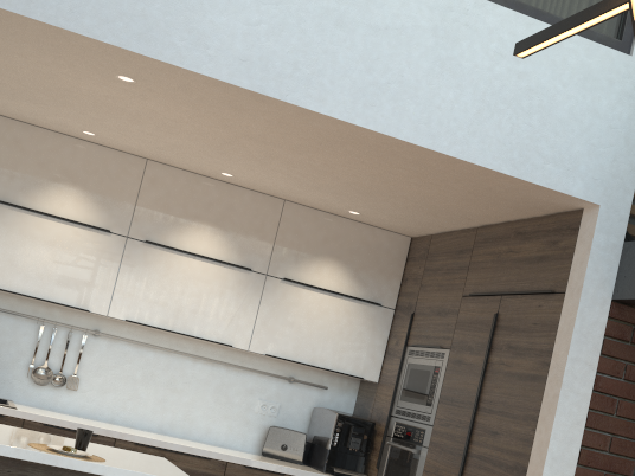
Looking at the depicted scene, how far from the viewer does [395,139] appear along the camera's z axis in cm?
441

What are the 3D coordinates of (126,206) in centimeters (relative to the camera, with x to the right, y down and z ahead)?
(-110, -18, 610)

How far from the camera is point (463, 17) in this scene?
453 cm

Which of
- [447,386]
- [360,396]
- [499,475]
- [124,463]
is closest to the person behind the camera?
[124,463]

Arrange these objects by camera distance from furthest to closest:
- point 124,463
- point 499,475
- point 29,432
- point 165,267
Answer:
1. point 165,267
2. point 499,475
3. point 29,432
4. point 124,463

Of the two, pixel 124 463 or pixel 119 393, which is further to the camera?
pixel 119 393

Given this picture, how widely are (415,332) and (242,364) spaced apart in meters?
1.14

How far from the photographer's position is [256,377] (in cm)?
660

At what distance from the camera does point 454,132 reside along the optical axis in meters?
4.48

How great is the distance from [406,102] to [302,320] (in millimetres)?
2282

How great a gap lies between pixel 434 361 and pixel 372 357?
0.74m

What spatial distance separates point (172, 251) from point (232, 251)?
0.36m

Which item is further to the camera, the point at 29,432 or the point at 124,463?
the point at 29,432

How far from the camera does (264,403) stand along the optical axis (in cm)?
660

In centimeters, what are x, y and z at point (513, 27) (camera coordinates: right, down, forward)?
(85, -91, 461)

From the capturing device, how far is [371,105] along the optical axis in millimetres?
4367

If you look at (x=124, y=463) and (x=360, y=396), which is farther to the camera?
(x=360, y=396)

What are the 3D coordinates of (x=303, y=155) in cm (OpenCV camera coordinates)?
(-7, -40, 512)

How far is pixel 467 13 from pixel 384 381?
2657 millimetres

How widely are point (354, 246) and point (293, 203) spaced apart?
0.48 m

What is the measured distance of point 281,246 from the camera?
6.38 metres

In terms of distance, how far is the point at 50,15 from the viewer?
3.98 metres

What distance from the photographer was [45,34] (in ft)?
13.5
